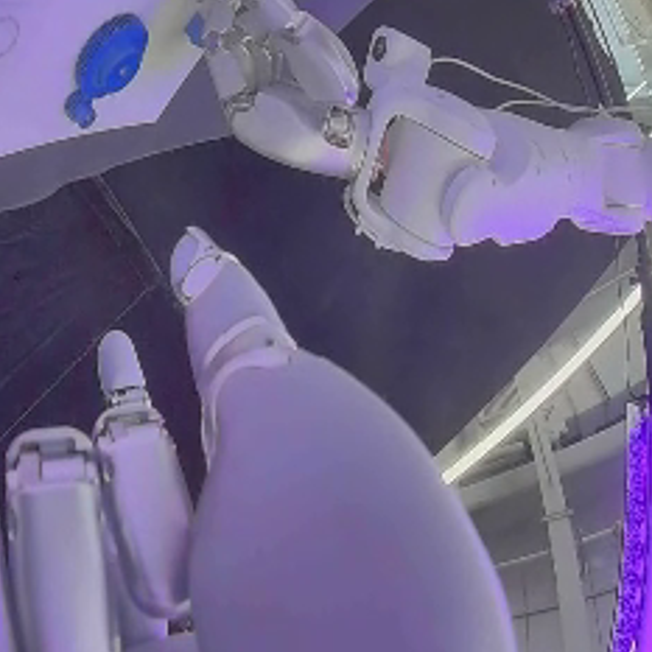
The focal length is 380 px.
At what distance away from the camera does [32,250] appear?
0.62 metres

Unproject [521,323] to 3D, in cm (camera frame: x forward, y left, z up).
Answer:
(129.2, -70.0, 2.7)

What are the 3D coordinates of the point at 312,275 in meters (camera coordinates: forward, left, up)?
(1.098, 0.038, 0.116)

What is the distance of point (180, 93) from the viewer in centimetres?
40.9

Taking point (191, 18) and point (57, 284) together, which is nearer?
point (191, 18)

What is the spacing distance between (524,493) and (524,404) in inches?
26.24

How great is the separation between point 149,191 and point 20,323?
39.2 centimetres

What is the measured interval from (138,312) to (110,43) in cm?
65.8

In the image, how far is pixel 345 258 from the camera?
110.4 centimetres

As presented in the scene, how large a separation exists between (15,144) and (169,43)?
0.16 metres

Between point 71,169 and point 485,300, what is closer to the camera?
point 71,169

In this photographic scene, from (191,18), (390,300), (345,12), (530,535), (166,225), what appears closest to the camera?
(191,18)

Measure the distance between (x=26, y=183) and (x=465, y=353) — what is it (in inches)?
49.53

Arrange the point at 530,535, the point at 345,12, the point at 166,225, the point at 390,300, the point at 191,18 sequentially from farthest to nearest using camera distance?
the point at 530,535
the point at 390,300
the point at 166,225
the point at 345,12
the point at 191,18

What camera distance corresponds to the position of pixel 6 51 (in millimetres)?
149

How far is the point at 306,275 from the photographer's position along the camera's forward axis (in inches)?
43.09

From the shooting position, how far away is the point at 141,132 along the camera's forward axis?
0.40m

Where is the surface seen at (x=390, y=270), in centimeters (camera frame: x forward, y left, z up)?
(114.1, -19.3, 13.4)

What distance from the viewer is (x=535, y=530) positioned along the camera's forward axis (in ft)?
7.97

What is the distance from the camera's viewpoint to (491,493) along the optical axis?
8.504ft

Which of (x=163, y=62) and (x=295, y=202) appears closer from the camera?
(x=163, y=62)

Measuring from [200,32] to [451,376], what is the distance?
46.04 inches

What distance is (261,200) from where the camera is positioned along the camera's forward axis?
0.99 metres
